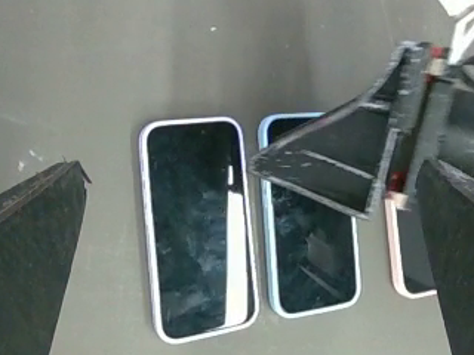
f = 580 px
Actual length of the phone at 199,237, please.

15.3 cm

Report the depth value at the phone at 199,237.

40.6 cm

